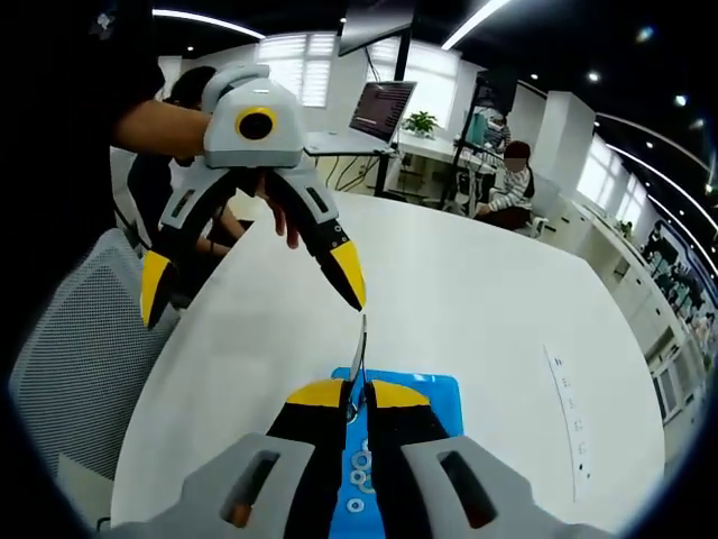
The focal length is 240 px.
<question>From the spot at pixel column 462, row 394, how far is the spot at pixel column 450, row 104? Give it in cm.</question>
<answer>433</answer>
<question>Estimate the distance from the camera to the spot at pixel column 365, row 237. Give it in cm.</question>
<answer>47</answer>
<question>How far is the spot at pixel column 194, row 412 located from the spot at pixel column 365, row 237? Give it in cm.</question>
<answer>42</answer>
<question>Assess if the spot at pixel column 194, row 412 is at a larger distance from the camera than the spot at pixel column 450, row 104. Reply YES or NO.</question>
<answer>NO</answer>
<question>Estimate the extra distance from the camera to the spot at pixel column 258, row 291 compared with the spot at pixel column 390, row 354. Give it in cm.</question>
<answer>4</answer>
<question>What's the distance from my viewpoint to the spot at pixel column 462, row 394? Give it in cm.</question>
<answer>24</answer>
